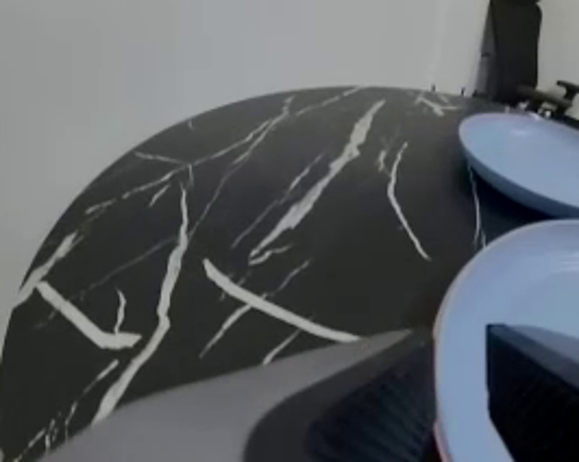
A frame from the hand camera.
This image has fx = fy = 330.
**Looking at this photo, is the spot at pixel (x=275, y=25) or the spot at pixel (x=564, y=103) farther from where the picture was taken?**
spot at pixel (x=564, y=103)

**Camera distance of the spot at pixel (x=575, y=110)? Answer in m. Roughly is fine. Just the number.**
1.19

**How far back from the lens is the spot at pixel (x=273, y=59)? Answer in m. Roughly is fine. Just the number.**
0.49

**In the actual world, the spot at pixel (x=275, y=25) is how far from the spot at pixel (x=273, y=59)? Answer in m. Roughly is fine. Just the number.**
0.05

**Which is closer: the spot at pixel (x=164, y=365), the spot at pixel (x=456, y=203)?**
spot at pixel (x=164, y=365)

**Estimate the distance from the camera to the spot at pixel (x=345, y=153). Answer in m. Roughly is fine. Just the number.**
0.36

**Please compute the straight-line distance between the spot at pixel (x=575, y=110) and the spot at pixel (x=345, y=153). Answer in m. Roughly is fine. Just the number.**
1.73

